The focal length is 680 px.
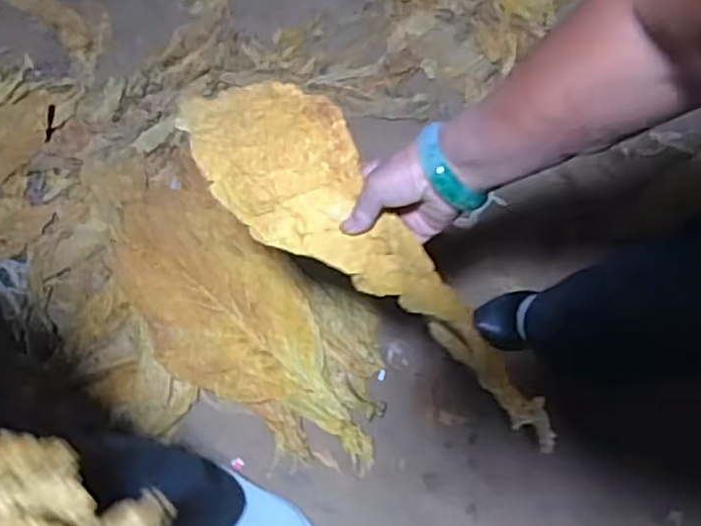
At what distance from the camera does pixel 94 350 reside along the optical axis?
3.460ft

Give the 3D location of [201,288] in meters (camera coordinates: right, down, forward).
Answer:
(-0.233, 0.039, 1.065)

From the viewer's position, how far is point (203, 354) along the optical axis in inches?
40.79

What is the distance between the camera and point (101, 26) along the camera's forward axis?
1341mm

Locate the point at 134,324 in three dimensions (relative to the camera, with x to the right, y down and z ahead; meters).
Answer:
(-0.331, 0.095, 1.049)

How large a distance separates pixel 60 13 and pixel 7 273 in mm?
566

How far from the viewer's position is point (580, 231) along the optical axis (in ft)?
3.671

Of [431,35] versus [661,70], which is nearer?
[661,70]

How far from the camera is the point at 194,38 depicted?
52.11 inches

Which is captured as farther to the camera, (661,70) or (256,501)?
(256,501)

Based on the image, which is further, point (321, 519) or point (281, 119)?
point (321, 519)

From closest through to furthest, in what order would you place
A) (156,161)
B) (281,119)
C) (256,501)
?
(281,119)
(256,501)
(156,161)

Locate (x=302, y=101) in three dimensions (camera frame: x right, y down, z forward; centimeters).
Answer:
(-4.5, -15.0, 63.4)

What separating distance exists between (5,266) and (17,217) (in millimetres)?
89

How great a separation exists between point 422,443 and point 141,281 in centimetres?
49.9

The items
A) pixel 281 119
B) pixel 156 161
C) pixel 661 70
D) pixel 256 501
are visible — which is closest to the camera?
pixel 661 70

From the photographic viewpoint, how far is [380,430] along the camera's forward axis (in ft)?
3.319

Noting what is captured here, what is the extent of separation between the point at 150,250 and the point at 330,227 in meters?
0.583

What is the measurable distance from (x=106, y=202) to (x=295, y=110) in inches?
24.96

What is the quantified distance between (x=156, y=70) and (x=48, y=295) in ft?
1.495

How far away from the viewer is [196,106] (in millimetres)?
697

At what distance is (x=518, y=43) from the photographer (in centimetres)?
126.0

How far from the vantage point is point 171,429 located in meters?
1.013
